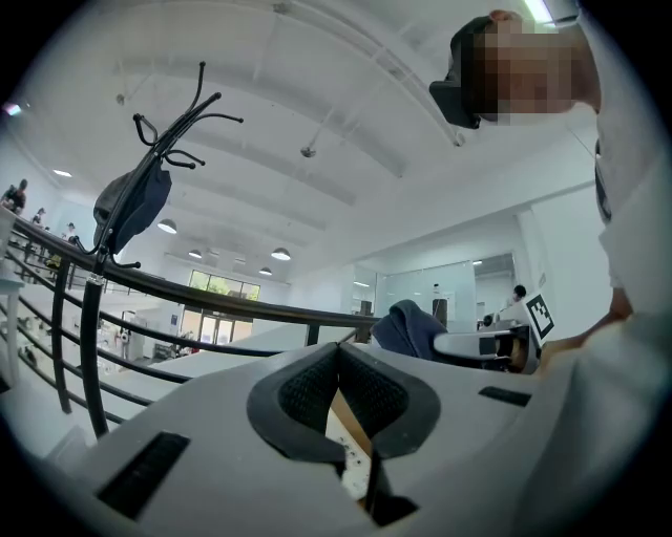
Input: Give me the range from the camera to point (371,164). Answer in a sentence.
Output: The z-distance from the camera to point (371,164) is 3.48 m.
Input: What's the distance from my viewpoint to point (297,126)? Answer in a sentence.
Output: Measured from the camera, point (297,126) is 2.60 m away.
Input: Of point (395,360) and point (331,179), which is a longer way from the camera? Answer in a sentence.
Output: Of point (395,360) and point (331,179), the one with the larger depth is point (331,179).
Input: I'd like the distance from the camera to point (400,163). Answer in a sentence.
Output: In this image, the depth of point (400,163) is roughly 3.32 m.
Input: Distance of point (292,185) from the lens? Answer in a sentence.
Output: The z-distance from the camera to point (292,185) is 4.23 m.
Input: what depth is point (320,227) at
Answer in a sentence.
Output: Point (320,227) has a depth from the camera of 5.88 m.
